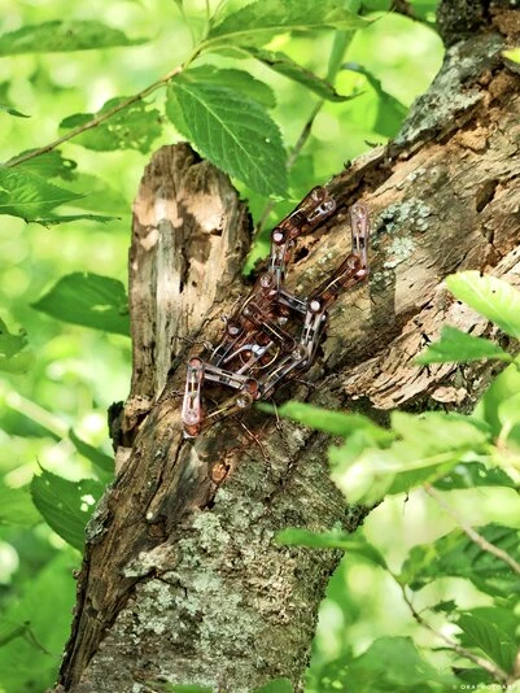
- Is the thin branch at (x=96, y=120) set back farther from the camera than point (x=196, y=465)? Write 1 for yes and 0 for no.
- 1
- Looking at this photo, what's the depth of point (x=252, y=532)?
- 78.1 cm.
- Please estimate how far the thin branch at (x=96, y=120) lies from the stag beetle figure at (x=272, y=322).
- 22.4 cm.
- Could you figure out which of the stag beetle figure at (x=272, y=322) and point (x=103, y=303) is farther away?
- Point (x=103, y=303).
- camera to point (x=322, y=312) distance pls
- 83.0 cm.
